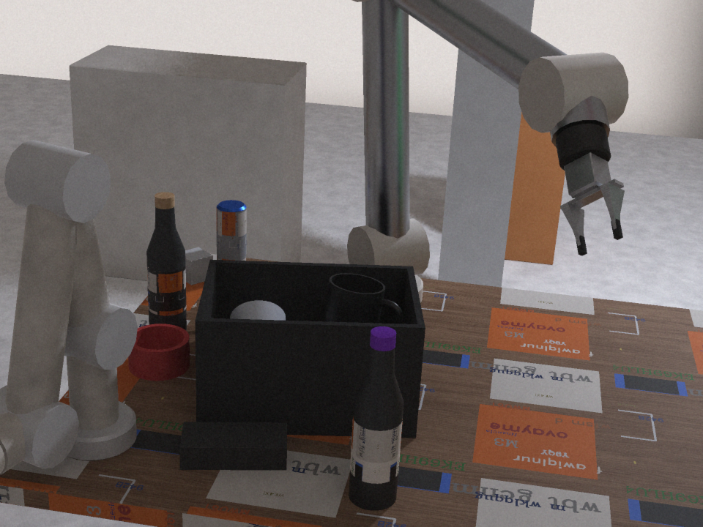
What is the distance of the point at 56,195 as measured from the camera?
3.855 ft

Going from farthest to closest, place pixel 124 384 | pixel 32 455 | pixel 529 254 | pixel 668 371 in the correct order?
pixel 529 254 > pixel 668 371 > pixel 124 384 > pixel 32 455

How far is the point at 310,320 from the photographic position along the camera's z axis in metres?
1.58

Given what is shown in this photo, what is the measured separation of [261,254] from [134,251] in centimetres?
46.4

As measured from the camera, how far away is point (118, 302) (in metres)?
3.58

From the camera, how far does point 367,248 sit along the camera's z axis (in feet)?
5.79

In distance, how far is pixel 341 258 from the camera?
4019 millimetres

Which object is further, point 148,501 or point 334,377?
point 334,377

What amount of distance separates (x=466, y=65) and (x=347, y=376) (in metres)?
1.84

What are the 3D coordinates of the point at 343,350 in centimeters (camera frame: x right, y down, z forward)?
(-1.0, 11.5, 138.8)

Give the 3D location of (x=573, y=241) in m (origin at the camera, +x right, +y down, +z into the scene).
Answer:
(0.904, -0.088, 4.291)

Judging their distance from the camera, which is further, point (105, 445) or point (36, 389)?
point (105, 445)

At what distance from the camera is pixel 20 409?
126.0 centimetres

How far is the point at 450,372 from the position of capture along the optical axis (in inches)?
63.66

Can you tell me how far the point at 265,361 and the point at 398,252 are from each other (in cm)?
44.9

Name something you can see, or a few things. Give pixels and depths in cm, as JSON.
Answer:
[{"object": "bottle", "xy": [376, 427], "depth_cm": 124.4}, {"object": "block", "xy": [196, 265], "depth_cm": 185.4}]

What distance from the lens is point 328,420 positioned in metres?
1.43

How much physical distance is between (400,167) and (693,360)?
56.6 cm
